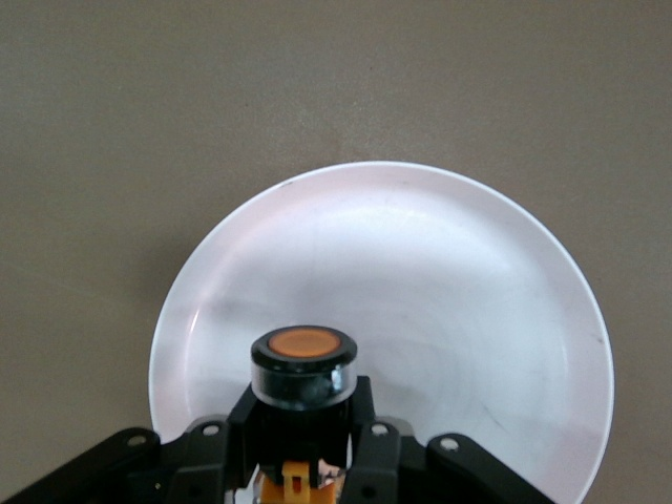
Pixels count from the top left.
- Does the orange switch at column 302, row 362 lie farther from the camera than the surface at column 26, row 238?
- Nope.
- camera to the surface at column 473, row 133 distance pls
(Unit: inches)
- Approx. 6.7 in.
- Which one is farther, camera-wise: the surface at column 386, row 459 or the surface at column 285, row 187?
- The surface at column 285, row 187.
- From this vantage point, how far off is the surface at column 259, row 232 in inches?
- Approx. 6.4 in.
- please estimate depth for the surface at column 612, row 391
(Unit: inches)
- Approx. 6.1 in.
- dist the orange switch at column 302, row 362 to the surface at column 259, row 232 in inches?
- Approx. 2.4 in.
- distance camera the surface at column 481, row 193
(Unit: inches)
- Approx. 5.9 in.
